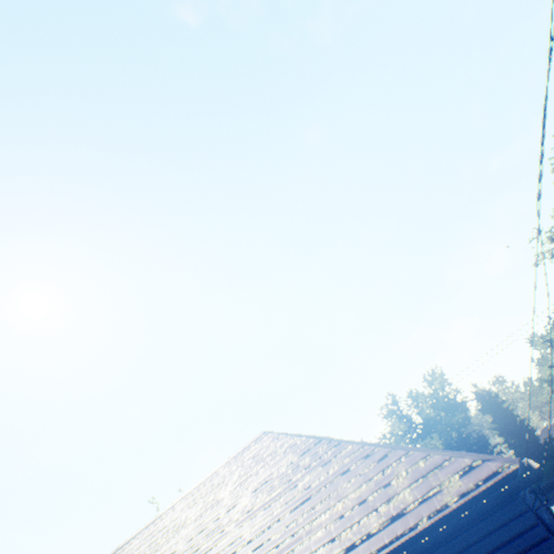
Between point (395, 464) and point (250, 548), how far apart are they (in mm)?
3447

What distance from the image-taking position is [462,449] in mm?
38060

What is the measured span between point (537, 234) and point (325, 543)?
5282mm

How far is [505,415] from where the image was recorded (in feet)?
122

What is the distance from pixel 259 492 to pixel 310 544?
310 centimetres

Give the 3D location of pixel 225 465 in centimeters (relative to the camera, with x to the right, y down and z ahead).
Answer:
(-161, 600, 1230)

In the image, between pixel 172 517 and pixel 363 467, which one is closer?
pixel 363 467

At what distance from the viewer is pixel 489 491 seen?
4797 millimetres

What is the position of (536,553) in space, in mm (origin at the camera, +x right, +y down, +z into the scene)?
(3081, 3304, 4493)

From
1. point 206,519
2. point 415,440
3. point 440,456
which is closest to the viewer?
point 440,456

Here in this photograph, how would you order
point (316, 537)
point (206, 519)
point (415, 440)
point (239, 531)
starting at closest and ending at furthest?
point (316, 537) < point (239, 531) < point (206, 519) < point (415, 440)

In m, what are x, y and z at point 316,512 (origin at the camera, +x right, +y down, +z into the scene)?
(0.71, 4.21, 6.85)

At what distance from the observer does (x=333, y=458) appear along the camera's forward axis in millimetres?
7971

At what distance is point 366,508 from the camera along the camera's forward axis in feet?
19.7

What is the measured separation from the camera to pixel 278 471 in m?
9.32

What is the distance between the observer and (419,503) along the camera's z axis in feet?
17.5

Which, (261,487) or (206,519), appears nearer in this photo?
(261,487)

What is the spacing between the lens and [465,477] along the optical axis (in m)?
5.13

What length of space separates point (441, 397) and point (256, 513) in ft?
111

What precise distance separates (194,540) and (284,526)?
365cm

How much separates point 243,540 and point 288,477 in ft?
5.11

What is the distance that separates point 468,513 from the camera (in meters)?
4.62

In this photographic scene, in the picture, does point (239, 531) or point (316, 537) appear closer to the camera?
point (316, 537)
